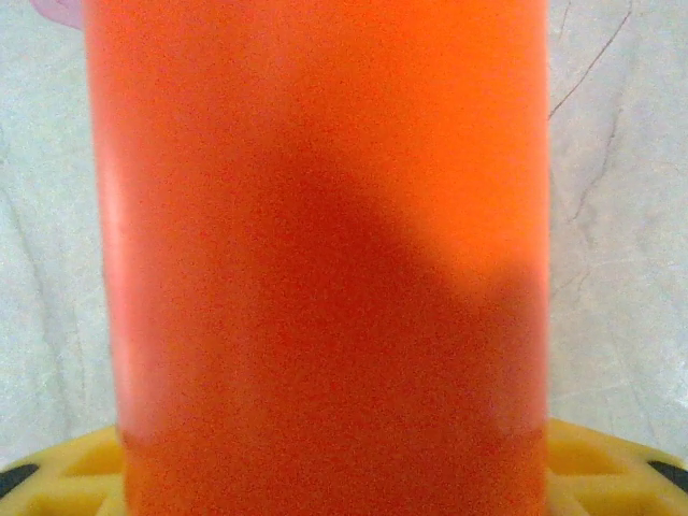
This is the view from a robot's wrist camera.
straight-line distance pixel (19, 106) to the orange vial near (324, 259): 16 cm
the orange vial near (324, 259) depth estimate: 5 cm
pixel (578, 170) camera depth: 10 cm
pixel (19, 106) z-depth: 15 cm
pixel (45, 444) camera distance: 18 cm
pixel (625, 139) depth: 9 cm
distance camera to pixel (635, 112): 9 cm
